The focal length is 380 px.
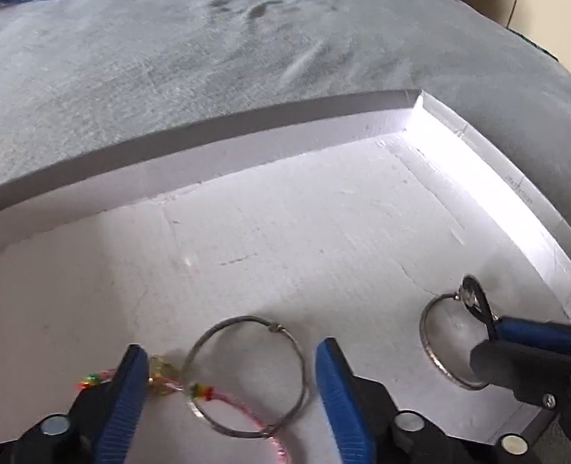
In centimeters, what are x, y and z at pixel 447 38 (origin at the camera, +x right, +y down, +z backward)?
(26.4, -30.5, -50.1)

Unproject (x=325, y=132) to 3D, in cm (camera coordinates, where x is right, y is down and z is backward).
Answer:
(2.5, -6.0, -22.2)

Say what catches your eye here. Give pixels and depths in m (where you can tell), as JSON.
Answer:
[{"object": "thin metal hoop bangle", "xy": [298, 362]}, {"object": "silver ring", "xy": [431, 351]}, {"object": "white foam tray", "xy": [62, 319], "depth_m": 0.136}]

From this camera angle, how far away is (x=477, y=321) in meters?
0.163

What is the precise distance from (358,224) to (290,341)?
0.250 ft

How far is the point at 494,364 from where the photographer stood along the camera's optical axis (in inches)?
4.81

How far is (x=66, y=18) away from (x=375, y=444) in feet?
1.958

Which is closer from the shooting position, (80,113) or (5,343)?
(5,343)

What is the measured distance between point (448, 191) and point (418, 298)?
88mm

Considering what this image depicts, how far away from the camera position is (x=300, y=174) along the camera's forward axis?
0.695 ft

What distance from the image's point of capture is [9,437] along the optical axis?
0.098m

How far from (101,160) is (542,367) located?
200mm

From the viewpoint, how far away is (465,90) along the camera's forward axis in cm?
36.5

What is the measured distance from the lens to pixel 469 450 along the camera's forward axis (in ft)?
0.230

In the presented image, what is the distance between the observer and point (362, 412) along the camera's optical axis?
0.264 feet

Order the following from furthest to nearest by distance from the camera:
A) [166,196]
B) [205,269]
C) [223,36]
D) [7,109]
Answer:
[223,36] > [7,109] > [166,196] > [205,269]

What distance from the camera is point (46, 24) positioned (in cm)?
39.3

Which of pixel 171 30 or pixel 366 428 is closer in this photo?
pixel 366 428
